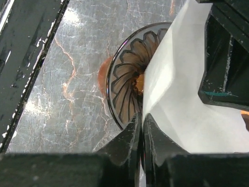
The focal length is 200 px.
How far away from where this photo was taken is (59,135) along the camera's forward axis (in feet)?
1.16

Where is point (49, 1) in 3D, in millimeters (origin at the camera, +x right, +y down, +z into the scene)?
(-115, -143, 326)

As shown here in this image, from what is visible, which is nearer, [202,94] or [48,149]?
[202,94]

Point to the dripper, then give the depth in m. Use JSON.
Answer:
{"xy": [127, 88], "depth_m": 0.183}

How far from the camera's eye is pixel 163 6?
36.6 centimetres

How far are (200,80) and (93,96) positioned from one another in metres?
0.23

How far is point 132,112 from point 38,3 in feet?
0.81

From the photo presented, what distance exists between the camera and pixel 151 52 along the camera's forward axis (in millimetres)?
182

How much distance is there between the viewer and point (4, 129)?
13.18 inches

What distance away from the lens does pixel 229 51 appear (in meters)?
0.11

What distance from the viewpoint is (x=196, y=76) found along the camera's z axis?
16.0cm

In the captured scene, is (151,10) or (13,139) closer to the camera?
(13,139)

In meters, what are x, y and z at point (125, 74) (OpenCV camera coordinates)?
(0.001, -0.017, 0.176)

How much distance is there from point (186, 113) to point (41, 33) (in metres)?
0.27

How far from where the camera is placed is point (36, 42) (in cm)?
33.0

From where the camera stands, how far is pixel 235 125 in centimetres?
16.3

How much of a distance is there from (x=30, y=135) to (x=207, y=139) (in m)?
0.29

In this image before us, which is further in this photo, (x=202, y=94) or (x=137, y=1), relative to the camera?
(x=137, y=1)
